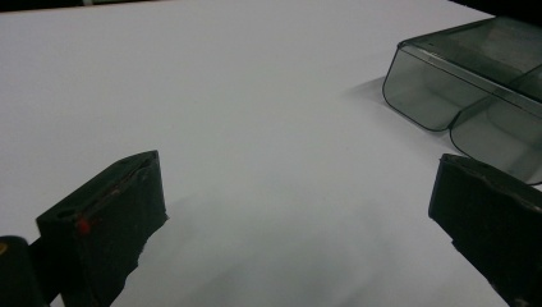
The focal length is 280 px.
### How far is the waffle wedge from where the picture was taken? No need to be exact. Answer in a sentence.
I can't spot any waffle wedge.

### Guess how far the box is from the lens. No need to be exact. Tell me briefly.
183 millimetres from the camera.

